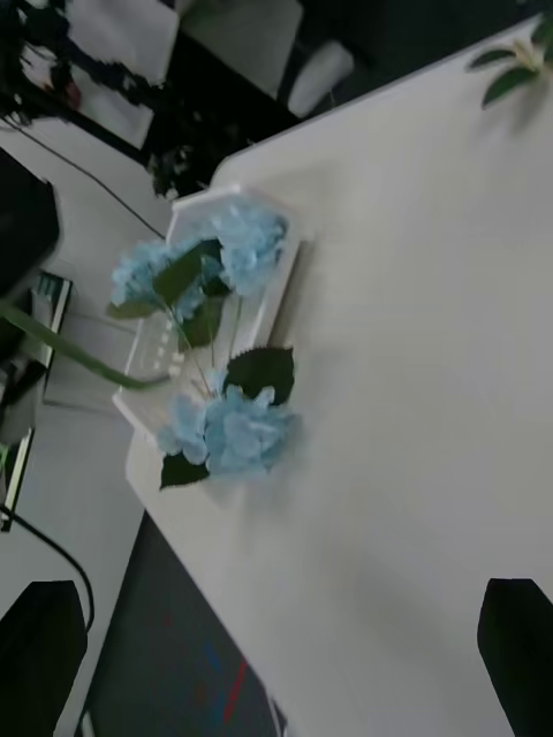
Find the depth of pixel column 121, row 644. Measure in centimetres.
249.8 cm

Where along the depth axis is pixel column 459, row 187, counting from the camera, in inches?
17.3 in

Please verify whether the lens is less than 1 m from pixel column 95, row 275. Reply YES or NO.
NO

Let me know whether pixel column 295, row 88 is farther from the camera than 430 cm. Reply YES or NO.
NO

